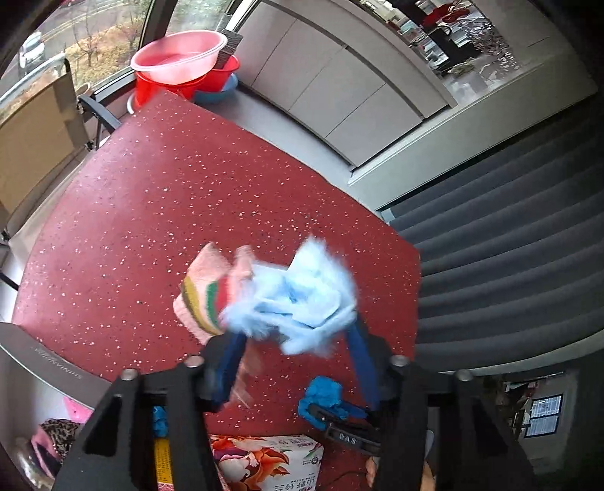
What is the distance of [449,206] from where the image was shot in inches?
39.69

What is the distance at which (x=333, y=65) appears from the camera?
0.86 m

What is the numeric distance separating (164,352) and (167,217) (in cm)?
17.6

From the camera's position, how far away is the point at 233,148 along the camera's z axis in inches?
14.45

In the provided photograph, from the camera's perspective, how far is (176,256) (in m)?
0.27

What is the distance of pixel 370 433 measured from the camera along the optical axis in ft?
0.72

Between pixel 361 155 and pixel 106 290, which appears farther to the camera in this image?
pixel 361 155

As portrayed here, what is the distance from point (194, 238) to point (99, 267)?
14.1 cm

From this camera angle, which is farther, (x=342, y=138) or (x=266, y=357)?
(x=342, y=138)

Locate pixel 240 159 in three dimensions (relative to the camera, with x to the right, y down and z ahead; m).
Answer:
(-0.098, -0.172, 0.369)

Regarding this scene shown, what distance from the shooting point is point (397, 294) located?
0.51 metres

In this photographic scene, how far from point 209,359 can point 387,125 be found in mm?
1363

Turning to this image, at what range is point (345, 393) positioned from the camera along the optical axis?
0.36 meters

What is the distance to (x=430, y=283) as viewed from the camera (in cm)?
93.0

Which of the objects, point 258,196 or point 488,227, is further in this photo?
point 488,227

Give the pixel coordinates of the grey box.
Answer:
(42,363)

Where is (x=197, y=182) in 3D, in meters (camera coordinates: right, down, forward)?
(-0.151, -0.115, 0.315)

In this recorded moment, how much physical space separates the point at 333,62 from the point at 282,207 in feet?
3.37

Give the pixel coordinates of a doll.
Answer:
(287,298)
